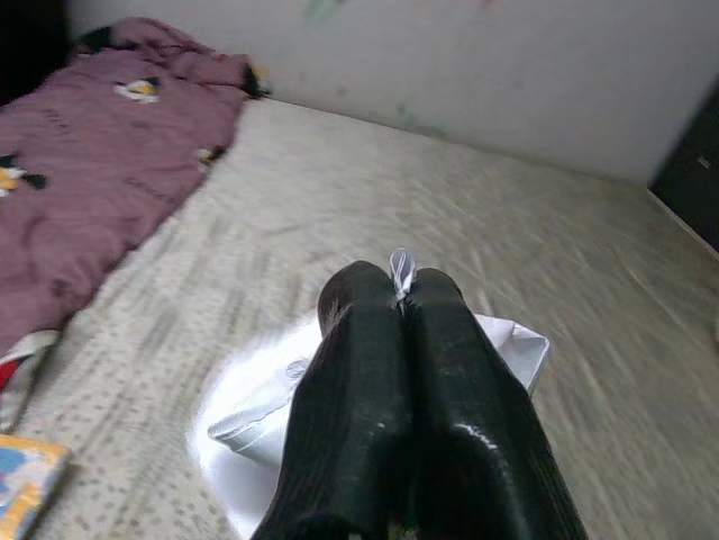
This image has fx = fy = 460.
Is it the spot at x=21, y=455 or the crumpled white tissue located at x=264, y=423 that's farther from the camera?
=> the spot at x=21, y=455
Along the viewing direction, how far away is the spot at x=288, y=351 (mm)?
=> 113mm
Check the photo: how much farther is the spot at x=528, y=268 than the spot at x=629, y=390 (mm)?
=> 210mm
